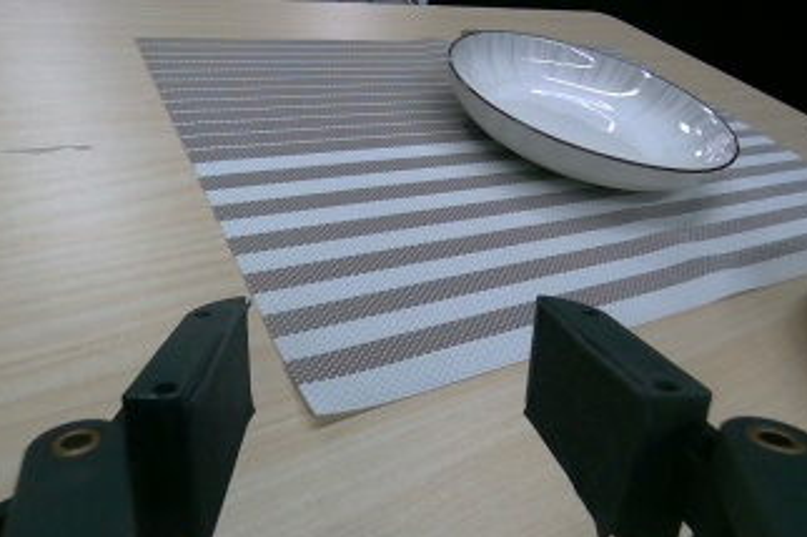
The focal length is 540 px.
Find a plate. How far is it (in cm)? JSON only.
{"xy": [582, 109], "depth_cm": 38.4}
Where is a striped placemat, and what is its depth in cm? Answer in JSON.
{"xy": [404, 232], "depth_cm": 25.0}
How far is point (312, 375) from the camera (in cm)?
18.3
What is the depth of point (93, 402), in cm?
16.2
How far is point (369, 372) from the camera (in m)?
0.189
